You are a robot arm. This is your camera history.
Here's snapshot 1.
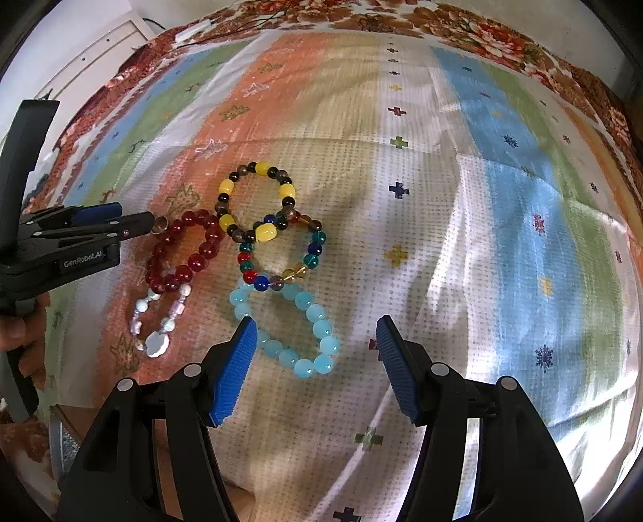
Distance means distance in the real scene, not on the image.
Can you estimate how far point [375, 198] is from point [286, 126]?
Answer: 12.6 cm
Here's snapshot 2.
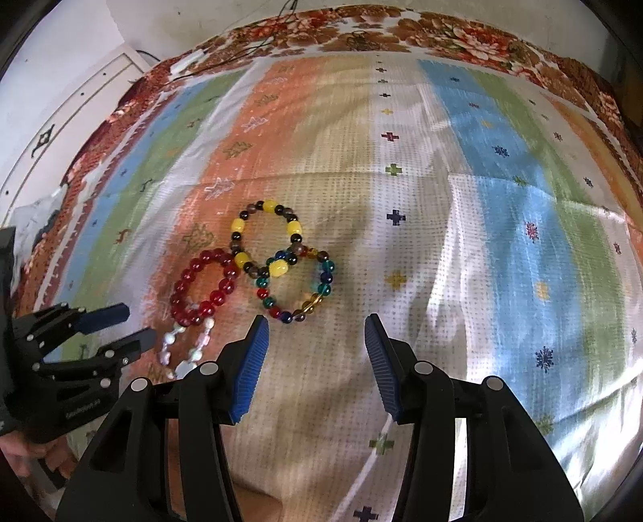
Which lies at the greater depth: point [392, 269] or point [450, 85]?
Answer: point [450, 85]
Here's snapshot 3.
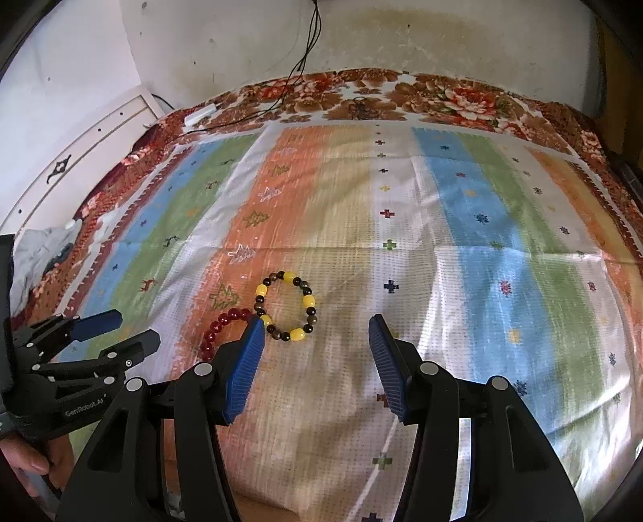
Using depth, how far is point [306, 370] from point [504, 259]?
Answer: 26.3 cm
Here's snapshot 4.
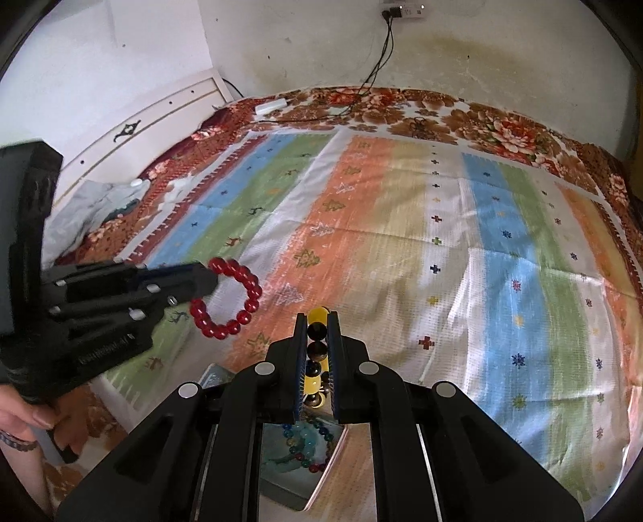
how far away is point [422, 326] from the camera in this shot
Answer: 28.0 cm
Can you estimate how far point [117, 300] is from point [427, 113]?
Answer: 96.1 cm
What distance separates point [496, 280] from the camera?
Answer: 29.9 cm
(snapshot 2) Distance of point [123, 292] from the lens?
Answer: 21.0 cm
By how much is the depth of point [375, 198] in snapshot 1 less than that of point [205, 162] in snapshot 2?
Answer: 10.8 cm
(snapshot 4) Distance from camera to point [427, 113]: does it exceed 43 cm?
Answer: yes
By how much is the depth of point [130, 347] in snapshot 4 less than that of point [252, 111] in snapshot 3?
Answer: 61.7 cm
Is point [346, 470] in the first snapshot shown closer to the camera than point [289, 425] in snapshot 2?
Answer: yes
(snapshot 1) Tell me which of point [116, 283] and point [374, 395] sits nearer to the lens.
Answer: point [374, 395]
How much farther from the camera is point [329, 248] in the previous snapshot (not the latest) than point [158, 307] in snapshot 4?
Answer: 19.2 cm
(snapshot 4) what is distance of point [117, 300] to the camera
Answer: 8.9 cm
